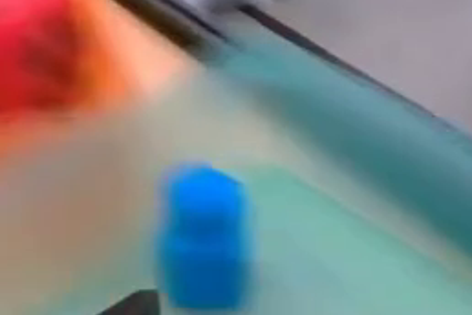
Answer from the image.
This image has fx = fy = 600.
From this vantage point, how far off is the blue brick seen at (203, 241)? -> ~227 millimetres
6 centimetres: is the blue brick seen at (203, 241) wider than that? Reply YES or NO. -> NO
